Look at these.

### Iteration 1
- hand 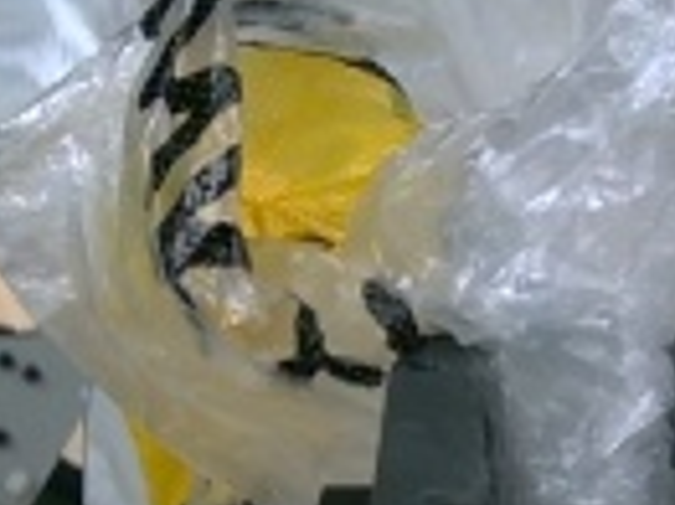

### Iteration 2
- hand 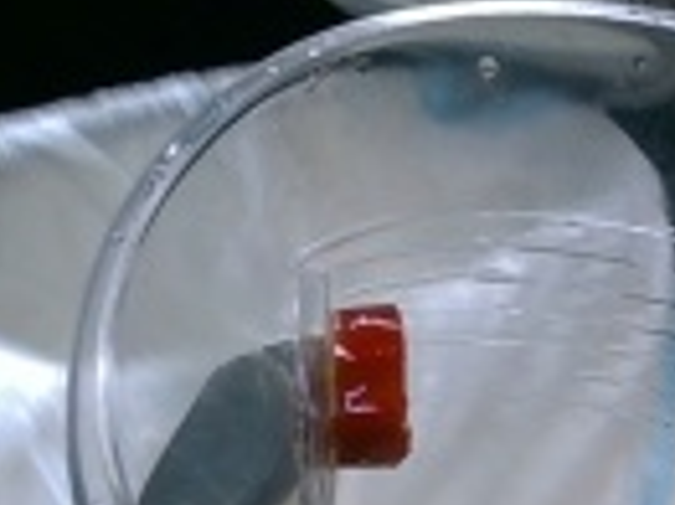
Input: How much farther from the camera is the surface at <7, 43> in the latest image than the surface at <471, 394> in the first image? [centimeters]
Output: 84.8 cm
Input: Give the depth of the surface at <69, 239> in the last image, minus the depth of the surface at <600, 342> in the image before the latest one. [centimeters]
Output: 28.5 cm
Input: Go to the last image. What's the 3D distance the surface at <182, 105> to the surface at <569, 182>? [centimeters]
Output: 27.5 cm
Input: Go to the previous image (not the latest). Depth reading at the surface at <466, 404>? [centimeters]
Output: 8.9 cm
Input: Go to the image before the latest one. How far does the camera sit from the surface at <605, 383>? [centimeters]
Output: 9.3 cm
